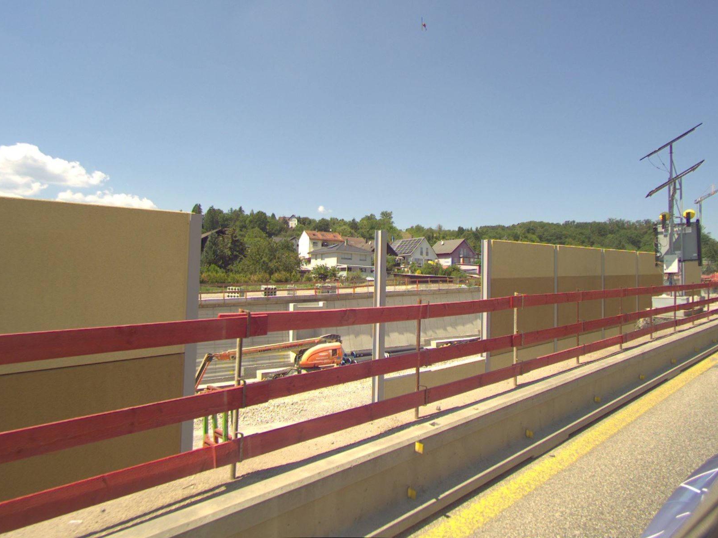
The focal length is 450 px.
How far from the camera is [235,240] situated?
77968 millimetres

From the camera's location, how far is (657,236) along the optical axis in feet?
56.3

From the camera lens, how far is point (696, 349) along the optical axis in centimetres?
771

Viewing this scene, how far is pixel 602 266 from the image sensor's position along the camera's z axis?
21.4 metres

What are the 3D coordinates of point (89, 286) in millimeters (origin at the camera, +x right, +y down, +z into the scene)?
(-4316, 266, 6908)

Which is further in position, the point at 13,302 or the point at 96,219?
the point at 96,219

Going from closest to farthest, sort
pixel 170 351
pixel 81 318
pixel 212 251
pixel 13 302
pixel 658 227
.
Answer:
1. pixel 13 302
2. pixel 81 318
3. pixel 658 227
4. pixel 170 351
5. pixel 212 251

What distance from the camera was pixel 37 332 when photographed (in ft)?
21.1

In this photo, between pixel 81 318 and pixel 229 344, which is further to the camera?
pixel 229 344

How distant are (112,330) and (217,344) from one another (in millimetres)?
24284

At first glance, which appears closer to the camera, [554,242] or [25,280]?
[25,280]

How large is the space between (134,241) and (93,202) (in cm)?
86

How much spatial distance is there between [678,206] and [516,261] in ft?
20.0

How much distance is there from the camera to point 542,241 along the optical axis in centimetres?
1739

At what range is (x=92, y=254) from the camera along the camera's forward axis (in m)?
6.95

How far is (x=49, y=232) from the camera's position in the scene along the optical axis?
654cm

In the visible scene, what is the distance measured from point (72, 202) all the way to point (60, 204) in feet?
0.53

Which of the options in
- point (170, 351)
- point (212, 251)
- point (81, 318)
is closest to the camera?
point (81, 318)

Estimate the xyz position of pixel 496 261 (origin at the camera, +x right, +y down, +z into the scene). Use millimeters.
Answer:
(4581, -238, 15116)

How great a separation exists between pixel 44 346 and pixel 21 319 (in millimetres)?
502

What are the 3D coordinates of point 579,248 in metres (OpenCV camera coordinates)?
(9.47, -0.87, 19.67)

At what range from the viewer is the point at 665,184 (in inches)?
621

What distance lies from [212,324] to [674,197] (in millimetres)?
26310
